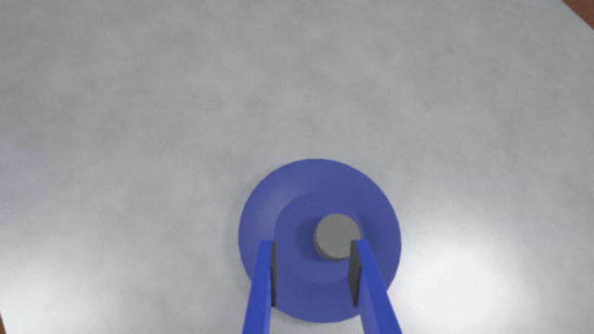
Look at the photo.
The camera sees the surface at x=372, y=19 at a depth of 0.635 m.
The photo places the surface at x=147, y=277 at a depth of 0.425 m.
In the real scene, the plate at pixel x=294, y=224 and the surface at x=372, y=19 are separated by 0.407 m, point to point.
